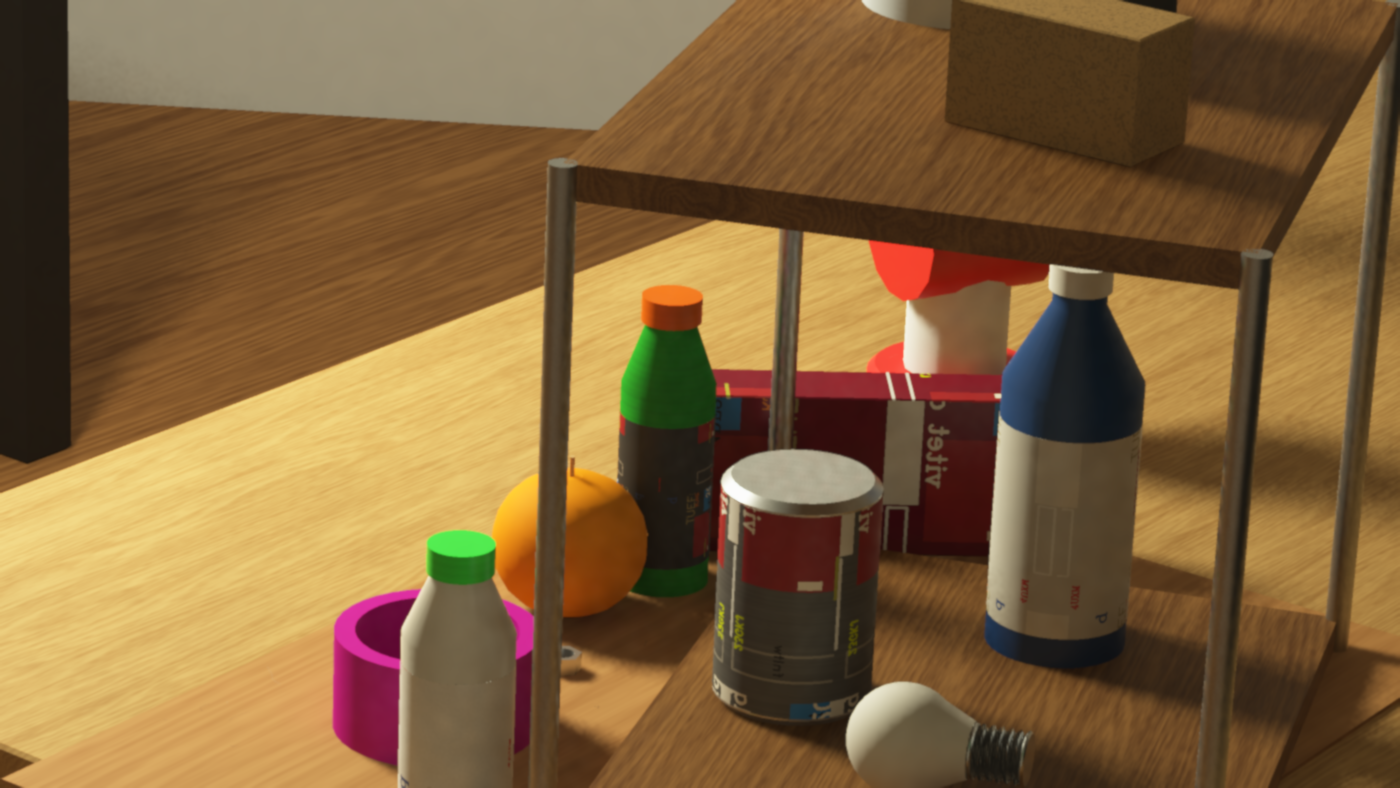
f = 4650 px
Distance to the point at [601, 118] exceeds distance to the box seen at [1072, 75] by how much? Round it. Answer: 3.7 m
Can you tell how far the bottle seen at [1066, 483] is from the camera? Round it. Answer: 2.2 m
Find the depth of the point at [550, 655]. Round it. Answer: 2.0 m
